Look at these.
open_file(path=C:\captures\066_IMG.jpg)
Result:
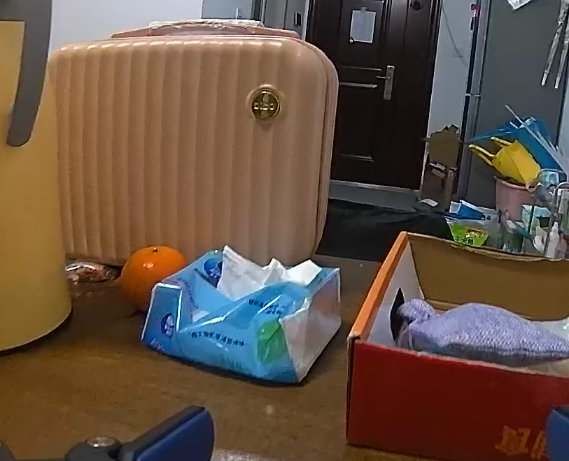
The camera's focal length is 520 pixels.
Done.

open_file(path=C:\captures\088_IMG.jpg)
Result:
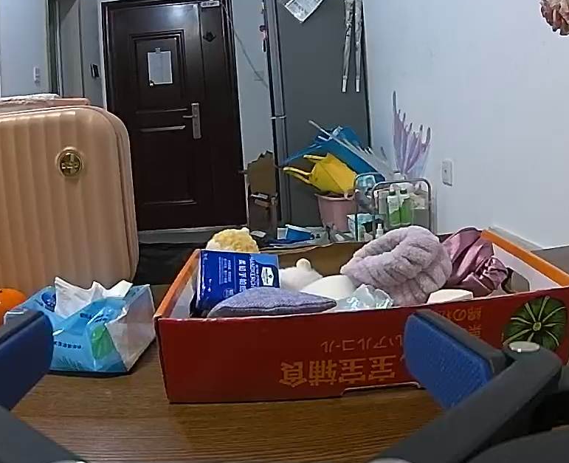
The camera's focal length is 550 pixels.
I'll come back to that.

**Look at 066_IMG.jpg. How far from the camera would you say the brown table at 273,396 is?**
~330 mm

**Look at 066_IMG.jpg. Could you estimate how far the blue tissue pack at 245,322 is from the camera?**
~351 mm

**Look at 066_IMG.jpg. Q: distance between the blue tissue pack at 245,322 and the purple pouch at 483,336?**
~161 mm

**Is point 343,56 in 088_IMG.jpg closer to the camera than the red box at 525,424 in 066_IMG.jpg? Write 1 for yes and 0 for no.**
0

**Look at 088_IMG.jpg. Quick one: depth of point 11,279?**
~560 mm

